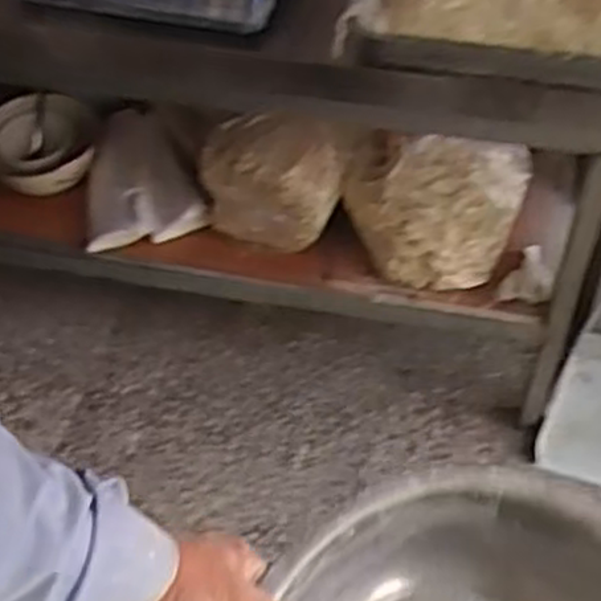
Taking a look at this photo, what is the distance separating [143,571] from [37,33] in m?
0.654

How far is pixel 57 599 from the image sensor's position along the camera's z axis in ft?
1.745

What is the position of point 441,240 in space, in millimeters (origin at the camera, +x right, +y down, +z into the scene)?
(198, -84, 1292)

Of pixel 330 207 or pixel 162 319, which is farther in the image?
pixel 162 319

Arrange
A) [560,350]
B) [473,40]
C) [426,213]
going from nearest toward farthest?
[473,40]
[426,213]
[560,350]

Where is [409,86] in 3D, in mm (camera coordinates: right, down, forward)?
(119, -232, 997)

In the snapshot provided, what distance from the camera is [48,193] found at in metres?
1.394

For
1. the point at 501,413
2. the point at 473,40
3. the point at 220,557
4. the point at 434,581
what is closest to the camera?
the point at 220,557

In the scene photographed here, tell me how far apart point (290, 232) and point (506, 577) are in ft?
2.423

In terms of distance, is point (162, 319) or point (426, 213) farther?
point (162, 319)

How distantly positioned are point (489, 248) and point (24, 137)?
75.1 centimetres

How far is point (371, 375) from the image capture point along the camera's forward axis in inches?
65.30

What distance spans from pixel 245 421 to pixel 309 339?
8.10 inches

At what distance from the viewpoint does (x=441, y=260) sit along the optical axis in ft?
4.318

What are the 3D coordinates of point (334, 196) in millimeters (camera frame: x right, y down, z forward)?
(48, -148, 1318)

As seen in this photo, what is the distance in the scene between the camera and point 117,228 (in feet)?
4.504

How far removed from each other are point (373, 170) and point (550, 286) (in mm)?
320

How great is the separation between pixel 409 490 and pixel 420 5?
0.533 meters

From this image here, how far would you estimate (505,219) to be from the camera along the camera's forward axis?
1366 mm

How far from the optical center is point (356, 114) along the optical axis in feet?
3.507

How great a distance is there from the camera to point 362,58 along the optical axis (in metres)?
0.971

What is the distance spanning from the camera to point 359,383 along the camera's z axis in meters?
1.651

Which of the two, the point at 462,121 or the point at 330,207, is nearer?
the point at 462,121
